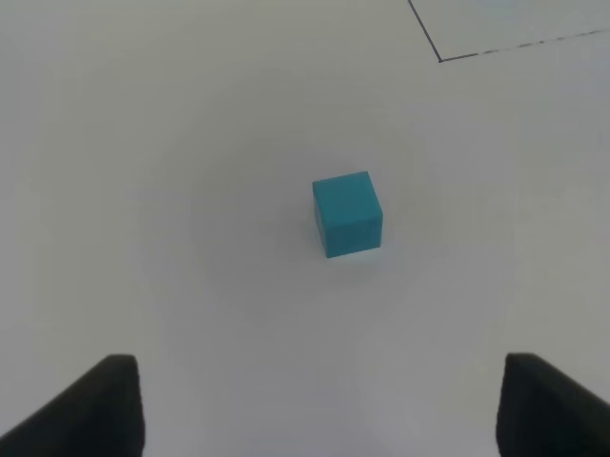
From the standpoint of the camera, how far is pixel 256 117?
50.0cm

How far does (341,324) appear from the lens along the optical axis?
38.3 cm

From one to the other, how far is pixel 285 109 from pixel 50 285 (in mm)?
235

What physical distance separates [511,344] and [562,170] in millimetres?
156

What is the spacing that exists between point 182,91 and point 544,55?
32.6 centimetres

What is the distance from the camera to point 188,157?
1.569 ft

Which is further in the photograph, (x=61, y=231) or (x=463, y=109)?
(x=463, y=109)

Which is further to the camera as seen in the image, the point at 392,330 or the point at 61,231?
the point at 61,231

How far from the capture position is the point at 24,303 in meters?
0.406

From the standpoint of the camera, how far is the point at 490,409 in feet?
1.126

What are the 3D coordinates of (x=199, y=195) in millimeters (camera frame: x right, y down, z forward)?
(-82, -23, 454)

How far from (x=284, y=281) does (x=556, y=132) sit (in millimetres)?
252

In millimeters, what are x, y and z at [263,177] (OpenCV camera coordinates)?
(-32, -38, 461)

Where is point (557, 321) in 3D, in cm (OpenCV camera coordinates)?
(16.2, 6.1, 37.4)

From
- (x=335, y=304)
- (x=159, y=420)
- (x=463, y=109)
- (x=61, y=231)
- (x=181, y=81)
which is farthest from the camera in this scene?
(x=181, y=81)

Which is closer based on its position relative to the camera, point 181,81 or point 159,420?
point 159,420

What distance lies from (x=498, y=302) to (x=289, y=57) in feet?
0.977

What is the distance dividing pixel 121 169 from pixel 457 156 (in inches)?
10.68

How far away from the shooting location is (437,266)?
404 millimetres

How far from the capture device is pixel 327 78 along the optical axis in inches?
20.59

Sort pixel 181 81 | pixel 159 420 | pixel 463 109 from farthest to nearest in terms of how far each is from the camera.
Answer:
pixel 181 81
pixel 463 109
pixel 159 420

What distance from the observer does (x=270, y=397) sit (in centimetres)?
35.7

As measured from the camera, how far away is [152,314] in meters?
0.395
